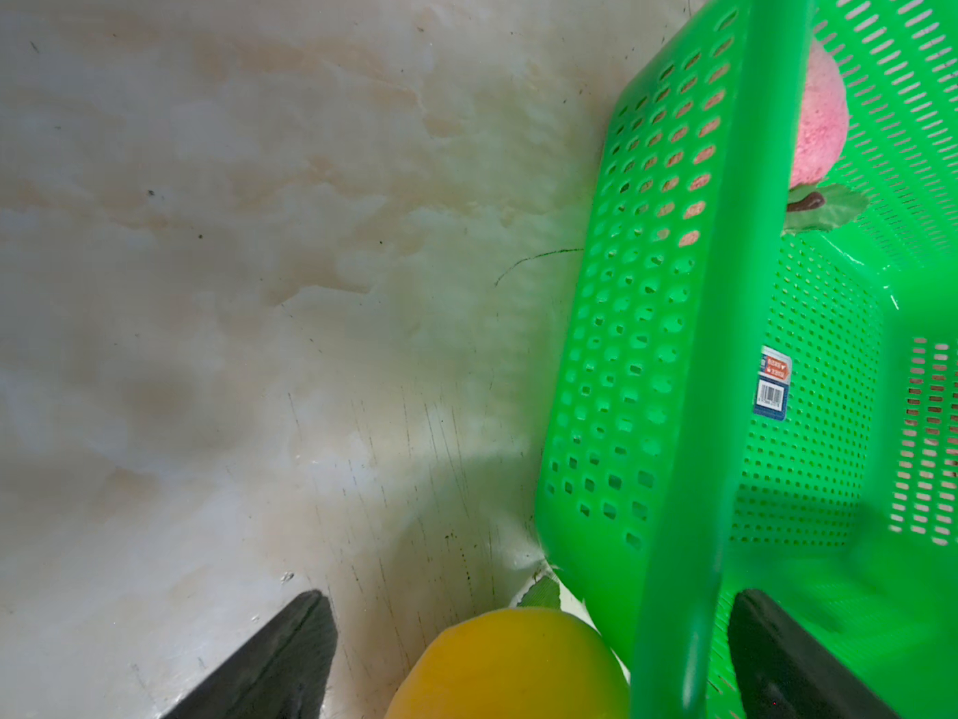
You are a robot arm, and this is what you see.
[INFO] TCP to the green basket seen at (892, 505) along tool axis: 19 centimetres
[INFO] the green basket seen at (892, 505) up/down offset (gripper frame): Down 15 centimetres
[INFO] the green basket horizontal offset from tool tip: Right 27 centimetres
